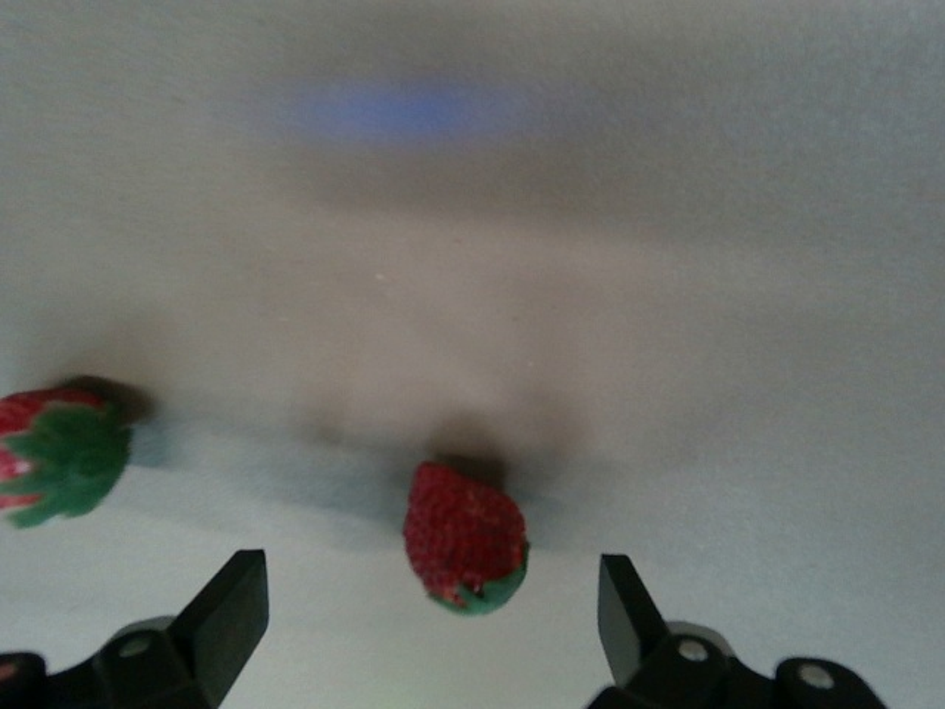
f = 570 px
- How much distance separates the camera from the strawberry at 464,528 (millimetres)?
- 137 millimetres
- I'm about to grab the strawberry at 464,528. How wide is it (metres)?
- 0.032 metres
